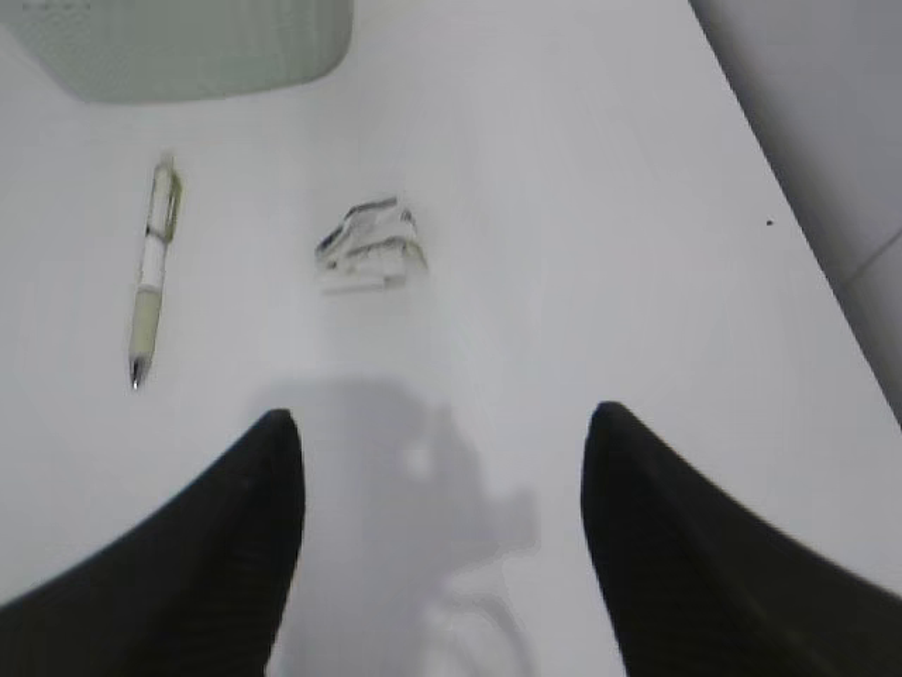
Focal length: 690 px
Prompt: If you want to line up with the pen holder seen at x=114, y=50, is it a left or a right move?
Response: To reach the pen holder, the hand has to go left.

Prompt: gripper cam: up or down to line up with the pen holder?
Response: Aiming the end effector at the pen holder requires, in the camera image, a move up.

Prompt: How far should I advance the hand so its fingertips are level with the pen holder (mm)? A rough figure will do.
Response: The axial distance from the jaws to the pen holder is 320 millimetres.

